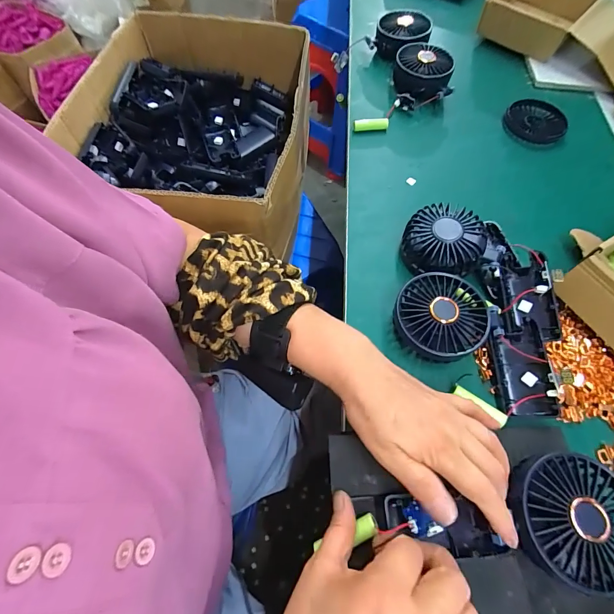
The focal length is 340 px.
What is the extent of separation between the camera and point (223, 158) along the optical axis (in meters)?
0.48

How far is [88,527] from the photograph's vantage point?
6.96 inches

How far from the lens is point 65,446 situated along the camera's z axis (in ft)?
0.56

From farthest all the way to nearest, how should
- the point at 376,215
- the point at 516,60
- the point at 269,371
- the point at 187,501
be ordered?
the point at 516,60 → the point at 376,215 → the point at 269,371 → the point at 187,501

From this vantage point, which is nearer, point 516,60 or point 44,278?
point 44,278

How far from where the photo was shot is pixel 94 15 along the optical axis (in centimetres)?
130.5

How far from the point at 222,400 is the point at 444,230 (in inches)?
14.63

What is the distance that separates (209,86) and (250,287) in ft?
1.35

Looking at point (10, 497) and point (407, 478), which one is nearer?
point (10, 497)

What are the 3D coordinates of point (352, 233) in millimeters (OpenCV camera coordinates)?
(56, -91, 412)

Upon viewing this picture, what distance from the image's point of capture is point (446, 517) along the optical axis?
22.8 cm

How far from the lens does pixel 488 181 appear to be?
0.45 meters

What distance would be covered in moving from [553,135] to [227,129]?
47.7cm

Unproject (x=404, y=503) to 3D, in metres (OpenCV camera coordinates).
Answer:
(0.075, 0.148, 0.266)

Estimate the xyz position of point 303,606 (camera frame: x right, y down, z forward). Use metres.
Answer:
(-0.002, 0.177, 0.212)

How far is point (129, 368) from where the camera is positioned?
0.690 ft

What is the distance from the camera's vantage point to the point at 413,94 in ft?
1.63

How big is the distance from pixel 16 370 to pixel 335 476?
0.22 m

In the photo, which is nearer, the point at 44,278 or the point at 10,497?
the point at 10,497

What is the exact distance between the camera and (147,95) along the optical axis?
19.13 inches

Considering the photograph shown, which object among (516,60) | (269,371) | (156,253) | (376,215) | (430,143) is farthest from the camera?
(516,60)

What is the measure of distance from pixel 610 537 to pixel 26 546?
14.11 inches

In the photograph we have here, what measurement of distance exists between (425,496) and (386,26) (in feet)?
2.17
